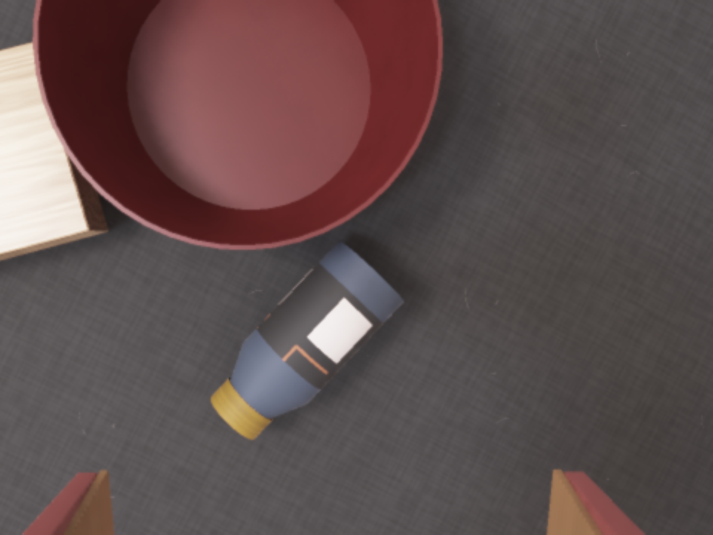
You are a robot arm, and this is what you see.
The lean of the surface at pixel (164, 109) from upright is 90°.
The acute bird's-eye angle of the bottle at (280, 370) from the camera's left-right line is 46°.
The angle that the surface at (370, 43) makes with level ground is 67°.
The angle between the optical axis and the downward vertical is 7°.
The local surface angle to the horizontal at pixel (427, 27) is 85°.
